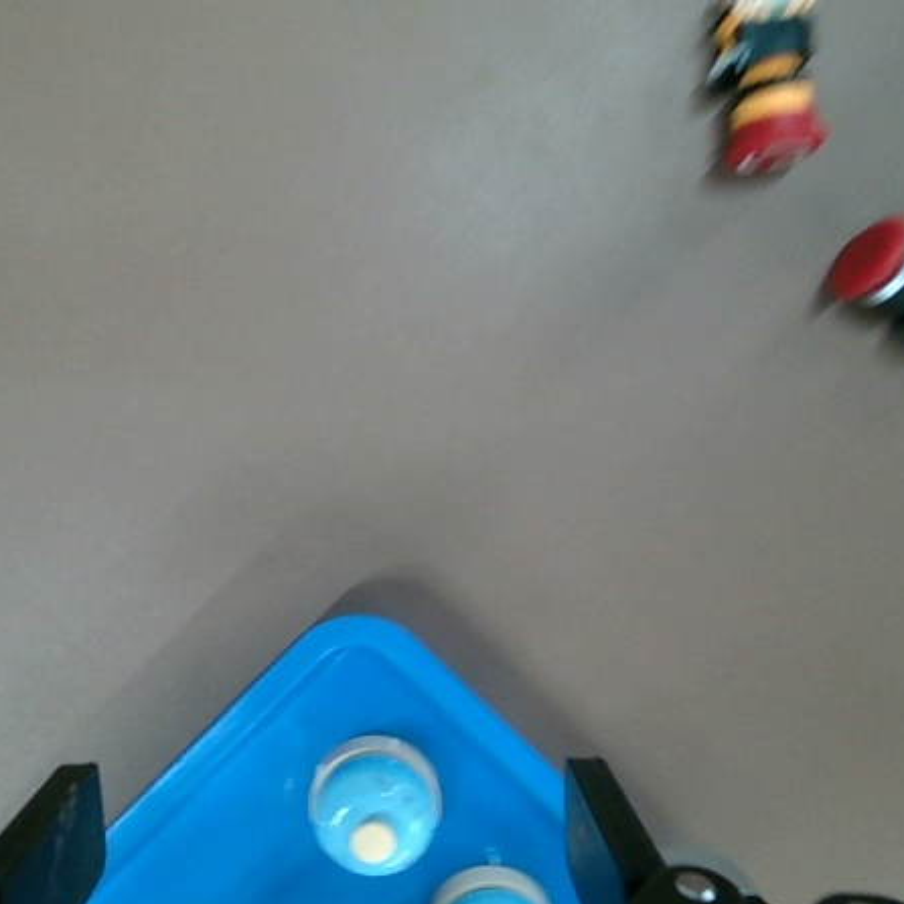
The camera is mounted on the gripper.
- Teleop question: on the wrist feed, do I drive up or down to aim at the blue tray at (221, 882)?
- Down
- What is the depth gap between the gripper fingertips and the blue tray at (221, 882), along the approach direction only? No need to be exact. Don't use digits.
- Two hundred twenty-seven millimetres
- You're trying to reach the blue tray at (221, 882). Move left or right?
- Left
